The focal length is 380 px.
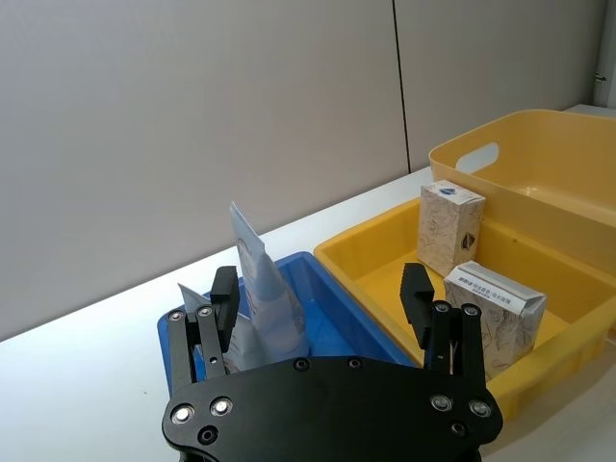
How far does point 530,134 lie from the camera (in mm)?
528

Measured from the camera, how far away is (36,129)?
42.0 cm

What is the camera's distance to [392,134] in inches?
25.93

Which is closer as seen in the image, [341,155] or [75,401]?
[75,401]

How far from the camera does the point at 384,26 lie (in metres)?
0.558

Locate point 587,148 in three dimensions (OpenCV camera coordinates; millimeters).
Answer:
(360, -107, 480)

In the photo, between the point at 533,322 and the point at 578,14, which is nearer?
the point at 533,322

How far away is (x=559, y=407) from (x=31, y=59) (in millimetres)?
602

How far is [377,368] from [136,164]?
457mm

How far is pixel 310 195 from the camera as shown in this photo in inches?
25.04

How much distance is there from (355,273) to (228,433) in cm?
36.7

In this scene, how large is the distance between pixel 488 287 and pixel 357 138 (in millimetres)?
414

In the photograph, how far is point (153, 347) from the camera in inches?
17.72

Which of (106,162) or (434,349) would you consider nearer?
(434,349)

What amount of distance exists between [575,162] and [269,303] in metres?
0.457

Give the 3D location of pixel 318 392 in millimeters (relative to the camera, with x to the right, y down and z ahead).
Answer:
(4, 49, 116)

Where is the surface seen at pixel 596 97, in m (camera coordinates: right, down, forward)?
(0.602, -0.280, 0.779)

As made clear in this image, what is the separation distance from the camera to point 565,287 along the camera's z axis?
1.148ft

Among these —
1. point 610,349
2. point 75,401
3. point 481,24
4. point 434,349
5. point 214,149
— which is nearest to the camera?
point 434,349

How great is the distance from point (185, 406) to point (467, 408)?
0.084 metres

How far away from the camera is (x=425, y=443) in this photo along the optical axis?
100 mm

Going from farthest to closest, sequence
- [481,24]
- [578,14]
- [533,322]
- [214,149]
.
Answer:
[578,14], [481,24], [214,149], [533,322]

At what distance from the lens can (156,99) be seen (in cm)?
46.5
